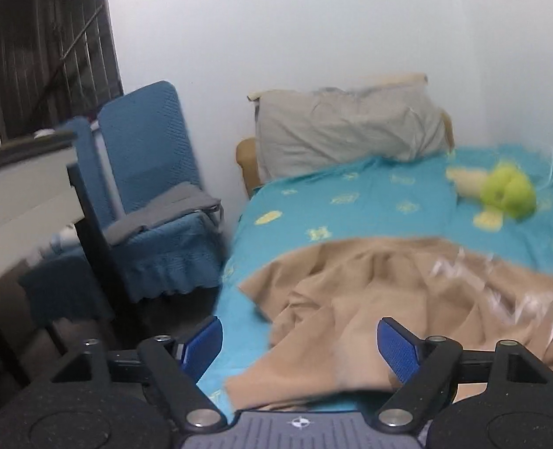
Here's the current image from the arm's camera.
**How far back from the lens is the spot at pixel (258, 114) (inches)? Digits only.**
45.7

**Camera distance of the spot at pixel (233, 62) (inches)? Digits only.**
48.4

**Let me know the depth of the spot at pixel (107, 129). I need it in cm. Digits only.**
126.9

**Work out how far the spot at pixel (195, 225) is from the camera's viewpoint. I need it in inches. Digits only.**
41.3

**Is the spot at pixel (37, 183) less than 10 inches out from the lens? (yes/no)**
no

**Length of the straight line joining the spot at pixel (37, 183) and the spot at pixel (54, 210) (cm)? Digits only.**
7.7

